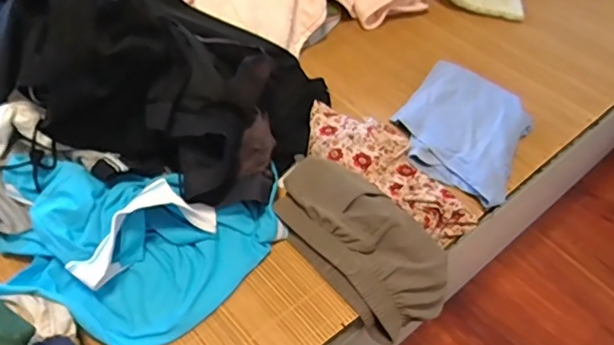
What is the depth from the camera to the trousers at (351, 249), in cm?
80.8
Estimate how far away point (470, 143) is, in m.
0.92
